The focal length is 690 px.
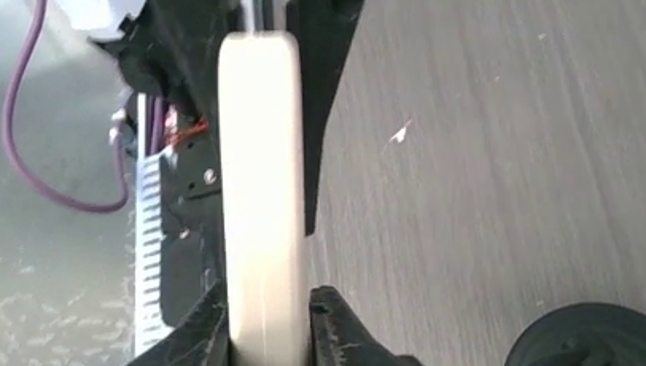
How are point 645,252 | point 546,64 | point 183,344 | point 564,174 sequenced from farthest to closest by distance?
point 546,64
point 564,174
point 645,252
point 183,344

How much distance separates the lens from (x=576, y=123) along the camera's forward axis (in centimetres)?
49.4

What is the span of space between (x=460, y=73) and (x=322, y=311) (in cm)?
45.2

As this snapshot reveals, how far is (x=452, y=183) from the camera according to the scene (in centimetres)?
51.1

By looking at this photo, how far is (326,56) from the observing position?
0.583 feet

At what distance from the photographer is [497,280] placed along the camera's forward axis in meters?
0.471

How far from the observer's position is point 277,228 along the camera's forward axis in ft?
0.338

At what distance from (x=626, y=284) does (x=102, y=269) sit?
41.7 centimetres

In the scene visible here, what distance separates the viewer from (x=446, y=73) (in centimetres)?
55.0

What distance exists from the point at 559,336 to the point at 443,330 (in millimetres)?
78

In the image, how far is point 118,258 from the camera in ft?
1.953

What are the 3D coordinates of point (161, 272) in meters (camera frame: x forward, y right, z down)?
(0.573, -0.137, 0.076)

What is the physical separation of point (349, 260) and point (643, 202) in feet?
0.668

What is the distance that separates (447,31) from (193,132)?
0.234 m

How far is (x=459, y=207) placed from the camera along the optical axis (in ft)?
1.649

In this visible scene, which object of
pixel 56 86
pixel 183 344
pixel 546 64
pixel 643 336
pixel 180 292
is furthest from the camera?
pixel 56 86

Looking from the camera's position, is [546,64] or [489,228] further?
[546,64]

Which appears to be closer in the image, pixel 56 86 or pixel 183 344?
pixel 183 344

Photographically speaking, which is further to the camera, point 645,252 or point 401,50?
point 401,50

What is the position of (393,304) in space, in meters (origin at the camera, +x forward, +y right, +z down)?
(0.492, 0.050, 0.087)

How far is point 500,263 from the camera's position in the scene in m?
0.475

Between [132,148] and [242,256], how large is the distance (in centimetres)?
56.5

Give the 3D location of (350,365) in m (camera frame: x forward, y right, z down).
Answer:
(0.094, 0.004, 0.025)
